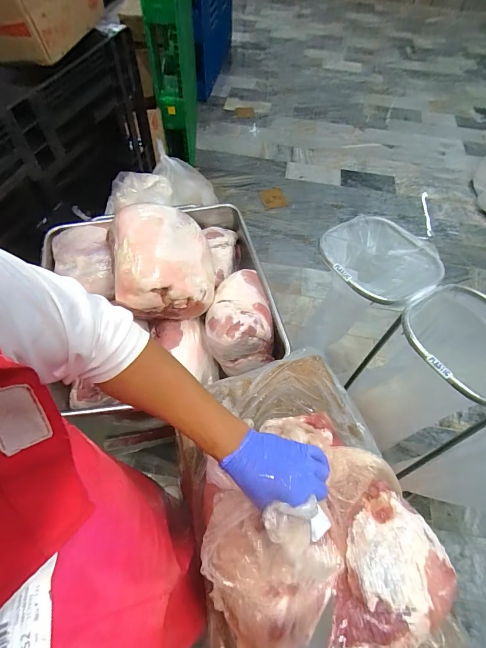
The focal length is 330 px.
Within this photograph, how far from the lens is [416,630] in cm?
41.2

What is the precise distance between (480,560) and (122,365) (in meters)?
1.517

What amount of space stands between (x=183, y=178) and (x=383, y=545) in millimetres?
1590

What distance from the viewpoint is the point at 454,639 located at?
513 millimetres

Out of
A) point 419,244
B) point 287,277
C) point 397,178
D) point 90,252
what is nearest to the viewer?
point 419,244

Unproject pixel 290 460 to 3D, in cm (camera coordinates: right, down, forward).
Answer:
(6.4, 18.1, 43.7)

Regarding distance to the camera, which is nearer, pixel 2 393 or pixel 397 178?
pixel 2 393

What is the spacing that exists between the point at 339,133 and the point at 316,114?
0.420m

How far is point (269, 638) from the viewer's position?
428mm

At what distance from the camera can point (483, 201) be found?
6.425ft

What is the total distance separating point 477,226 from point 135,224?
1998 mm

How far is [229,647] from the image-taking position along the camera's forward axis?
0.537 m

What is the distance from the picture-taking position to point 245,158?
230.0 centimetres

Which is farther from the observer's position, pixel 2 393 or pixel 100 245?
pixel 100 245

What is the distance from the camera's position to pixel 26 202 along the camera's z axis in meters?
1.234

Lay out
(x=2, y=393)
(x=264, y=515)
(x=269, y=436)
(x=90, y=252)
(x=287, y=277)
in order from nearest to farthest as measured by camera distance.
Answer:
1. (x=2, y=393)
2. (x=264, y=515)
3. (x=269, y=436)
4. (x=90, y=252)
5. (x=287, y=277)

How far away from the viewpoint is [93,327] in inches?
14.09

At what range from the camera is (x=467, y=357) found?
0.955 m

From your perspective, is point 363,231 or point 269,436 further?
point 363,231

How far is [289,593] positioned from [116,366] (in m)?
0.368

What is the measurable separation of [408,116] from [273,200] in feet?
3.951

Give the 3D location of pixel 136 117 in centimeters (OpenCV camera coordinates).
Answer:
(-49.0, -95.4, 151.7)

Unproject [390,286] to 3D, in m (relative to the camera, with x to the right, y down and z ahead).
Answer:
(0.362, -0.093, 0.808)
